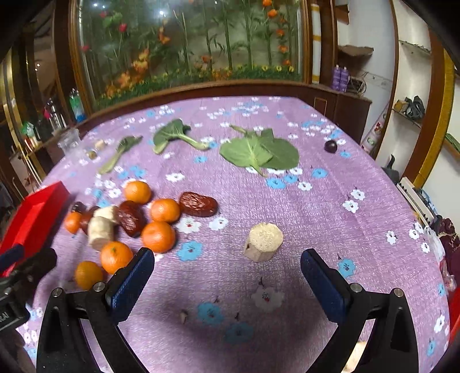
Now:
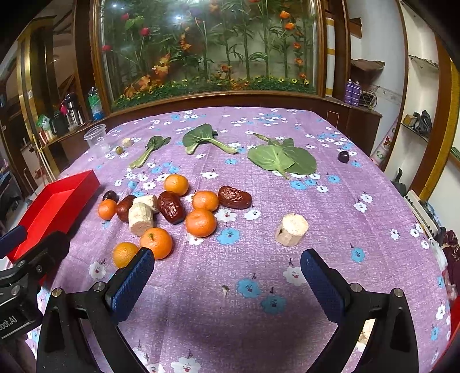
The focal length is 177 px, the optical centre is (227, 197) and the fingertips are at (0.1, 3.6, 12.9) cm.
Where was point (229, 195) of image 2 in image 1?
[190, 202]
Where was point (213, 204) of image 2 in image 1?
[171, 214]
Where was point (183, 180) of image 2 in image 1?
[144, 187]
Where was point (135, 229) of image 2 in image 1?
[94, 246]
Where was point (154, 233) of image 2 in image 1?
[116, 248]
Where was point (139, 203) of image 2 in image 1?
[97, 217]
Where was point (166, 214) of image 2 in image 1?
[125, 227]
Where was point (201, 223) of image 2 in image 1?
[157, 238]
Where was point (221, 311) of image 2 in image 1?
[180, 338]
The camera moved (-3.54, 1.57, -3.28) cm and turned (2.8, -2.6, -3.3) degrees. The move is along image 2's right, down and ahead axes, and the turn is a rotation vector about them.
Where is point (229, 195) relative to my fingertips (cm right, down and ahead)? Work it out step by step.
Match in image 1: (190, 202)
Lens distortion: small
With the camera's turn undone = (190, 202) rotated by (-2.8, 2.6, 3.3) degrees = (198, 209)
Shift in x = 198 − 229 = -31 px
Pixels from centre = 198 − 227 = -29 px
Depth = (focal length × move right − pixels from centre × move ahead) / shift = (177 × (-3.54) − (-29) × (-3.28)) / (-31) = (-626.58 − 95.12) / (-31) = -721.7 / (-31) = 23.3 cm
Right of the camera = (x − centre x) × depth / focal length = (229 − 227) × 23.3 / 177 = 0.3 cm
Down from the camera = (y − centre y) × depth / focal length = (195 − 197) × 23.3 / 177 = -0.3 cm
Offset = (right, down, depth) − fingertips = (0.3, -0.3, 23.3) − (0.1, 3.6, 12.9) = (0.2, -3.9, 10.4) cm
Between the fingers? no
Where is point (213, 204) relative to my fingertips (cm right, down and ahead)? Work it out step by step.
Match in image 1: (171, 214)
Lens distortion: small
With the camera's turn undone = (171, 214) rotated by (-2.8, 2.6, 3.3) degrees = (178, 219)
Shift in x = 178 − 213 = -35 px
Pixels from centre = 178 − 227 = -49 px
Depth = (focal length × move right − pixels from centre × move ahead) / shift = (177 × (-3.54) − (-49) × (-3.28)) / (-35) = (-626.58 − 160.72) / (-35) = -787.3 / (-35) = 22.5 cm
Right of the camera = (x − centre x) × depth / focal length = (213 − 227) × 22.5 / 177 = -1.8 cm
Down from the camera = (y − centre y) × depth / focal length = (204 − 197) × 22.5 / 177 = 0.9 cm
Offset = (right, down, depth) − fingertips = (-1.8, 0.9, 22.5) − (0.1, 3.6, 12.9) = (-1.9, -2.7, 9.6) cm
Between the fingers? no
